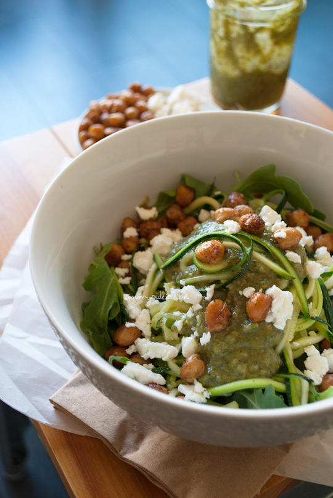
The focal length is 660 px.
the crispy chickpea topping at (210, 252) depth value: 255 millimeters
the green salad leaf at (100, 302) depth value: 268 millimeters
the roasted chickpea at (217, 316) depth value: 244 millimeters
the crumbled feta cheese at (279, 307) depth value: 243 millimeters
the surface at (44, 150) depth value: 387 millimeters
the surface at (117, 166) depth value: 285 millimeters
